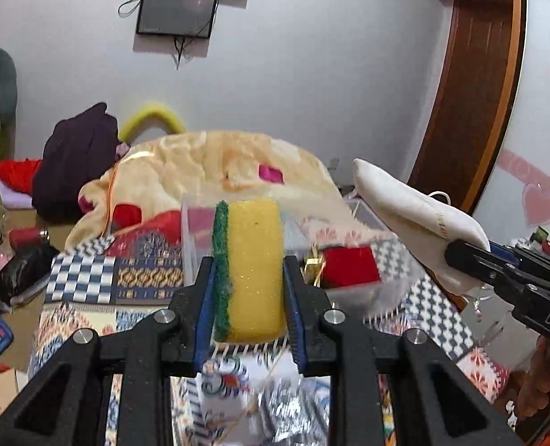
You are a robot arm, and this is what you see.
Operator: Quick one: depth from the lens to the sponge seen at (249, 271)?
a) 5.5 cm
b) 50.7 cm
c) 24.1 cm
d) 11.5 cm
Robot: d) 11.5 cm
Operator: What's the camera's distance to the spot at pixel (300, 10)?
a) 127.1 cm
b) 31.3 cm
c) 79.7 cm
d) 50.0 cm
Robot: a) 127.1 cm
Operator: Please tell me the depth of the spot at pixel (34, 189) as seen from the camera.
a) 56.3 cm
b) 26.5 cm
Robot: a) 56.3 cm
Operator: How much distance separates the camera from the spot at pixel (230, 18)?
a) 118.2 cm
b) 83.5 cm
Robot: a) 118.2 cm
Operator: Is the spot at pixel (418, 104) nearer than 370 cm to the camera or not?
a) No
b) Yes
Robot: b) Yes
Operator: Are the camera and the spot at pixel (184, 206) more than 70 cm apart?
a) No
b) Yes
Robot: a) No
